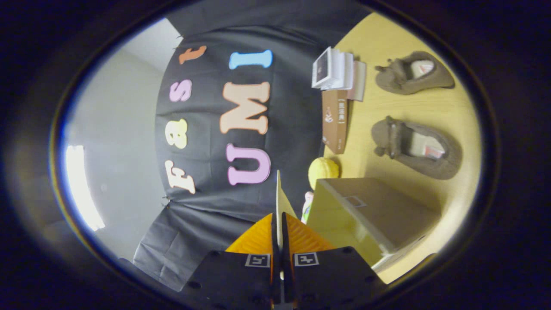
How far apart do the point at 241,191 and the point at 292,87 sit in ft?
2.819

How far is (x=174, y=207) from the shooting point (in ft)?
2.870

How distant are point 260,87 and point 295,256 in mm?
909

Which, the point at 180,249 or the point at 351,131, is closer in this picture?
the point at 351,131

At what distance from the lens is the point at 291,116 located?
819 millimetres

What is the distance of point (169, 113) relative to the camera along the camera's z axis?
757mm

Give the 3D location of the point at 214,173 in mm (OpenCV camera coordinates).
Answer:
(-443, 104, 904)

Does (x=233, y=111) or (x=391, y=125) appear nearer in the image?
(x=391, y=125)

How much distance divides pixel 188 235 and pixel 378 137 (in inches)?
47.29

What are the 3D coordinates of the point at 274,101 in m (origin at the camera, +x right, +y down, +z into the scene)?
(-0.023, -0.411, 0.787)

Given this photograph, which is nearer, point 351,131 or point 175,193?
point 351,131

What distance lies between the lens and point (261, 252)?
71 millimetres

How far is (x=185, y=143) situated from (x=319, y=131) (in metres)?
0.919

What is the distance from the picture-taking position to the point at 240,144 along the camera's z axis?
2.820 feet

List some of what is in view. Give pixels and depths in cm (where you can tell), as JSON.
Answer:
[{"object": "box", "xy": [379, 215]}, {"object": "yellow wooden tabletop", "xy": [434, 103]}, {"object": "bright elongated light", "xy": [82, 189]}, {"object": "black cloth wall", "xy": [224, 128], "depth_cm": 82.2}, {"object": "plain pale wall", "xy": [120, 141]}]

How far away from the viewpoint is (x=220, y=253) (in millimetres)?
60

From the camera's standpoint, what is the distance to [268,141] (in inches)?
33.97

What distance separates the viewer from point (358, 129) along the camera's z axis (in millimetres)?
407
